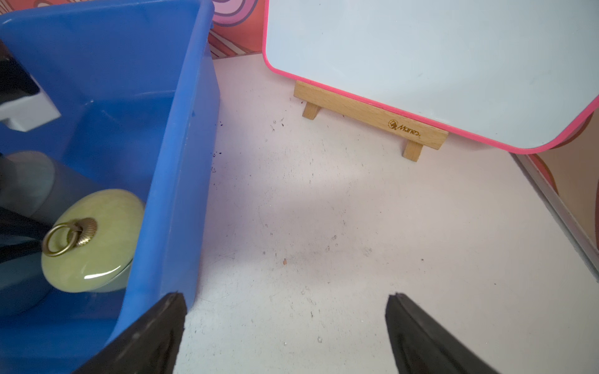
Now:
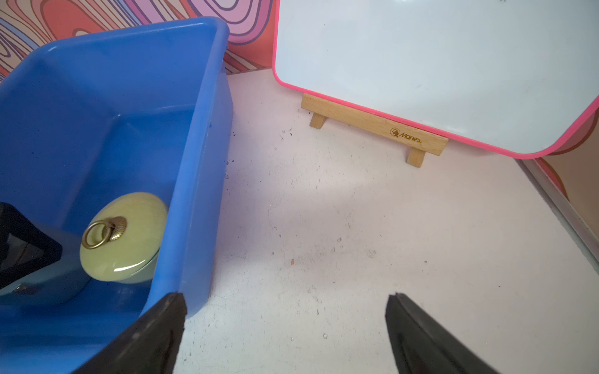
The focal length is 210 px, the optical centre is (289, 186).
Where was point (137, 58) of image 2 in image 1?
[109, 36]
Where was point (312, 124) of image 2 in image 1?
[305, 115]
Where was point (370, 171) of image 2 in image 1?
[365, 165]
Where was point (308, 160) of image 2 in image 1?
[301, 153]
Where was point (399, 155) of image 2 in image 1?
[395, 148]
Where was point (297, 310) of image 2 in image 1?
[290, 313]
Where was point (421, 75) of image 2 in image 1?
[422, 63]
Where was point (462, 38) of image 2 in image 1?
[468, 23]
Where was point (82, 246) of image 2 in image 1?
[43, 253]
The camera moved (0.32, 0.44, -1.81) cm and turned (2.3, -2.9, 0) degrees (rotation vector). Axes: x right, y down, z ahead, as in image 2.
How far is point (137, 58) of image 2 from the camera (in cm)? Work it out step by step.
In image 1: (109, 36)
Lens distortion: small, but non-square pixels can throw off triangulation
Estimated depth: about 34.8 cm
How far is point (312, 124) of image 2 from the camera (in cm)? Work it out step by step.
In image 1: (305, 115)
Lens distortion: small
With the camera's turn undone = (305, 115) rotated by (-2.3, 2.9, 0) degrees = (315, 124)
Parallax in x = 315 - 312 = 3 px, too small to triangulate
Estimated depth: about 35.6 cm
